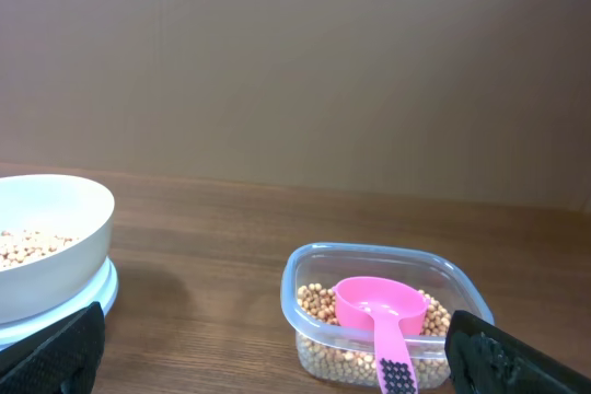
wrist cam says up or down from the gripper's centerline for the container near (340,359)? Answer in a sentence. Head down to aim at the container near (340,359).
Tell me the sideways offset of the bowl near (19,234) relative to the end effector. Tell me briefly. Maybe 25.3 cm to the left.
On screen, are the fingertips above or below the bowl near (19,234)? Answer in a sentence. The fingertips appear below the bowl near (19,234) in the frame.
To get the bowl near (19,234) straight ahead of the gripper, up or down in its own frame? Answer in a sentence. The gripper should go down.
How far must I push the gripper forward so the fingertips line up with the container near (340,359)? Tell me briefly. 11.6 cm.
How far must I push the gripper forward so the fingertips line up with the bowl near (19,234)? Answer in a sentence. That'd be 22.4 cm.
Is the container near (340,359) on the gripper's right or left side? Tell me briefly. Going by the photo, right.
